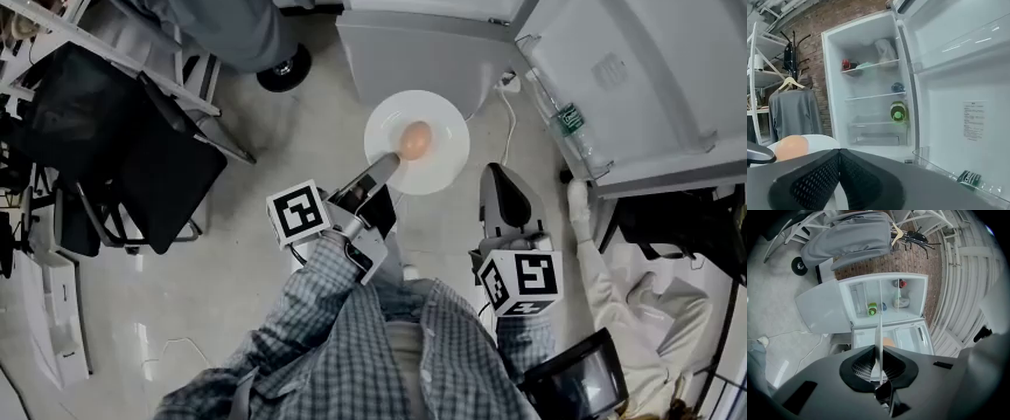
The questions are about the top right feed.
straight-line distance the point at column 834, row 0 to the egg located at column 789, row 148 = 179.6 cm
the egg located at column 789, row 148 camera depth = 12.4 cm
est. distance the point at column 778, row 35 to the point at column 857, row 66 = 185.2 cm
range to the point at column 857, row 66 = 74.2 cm
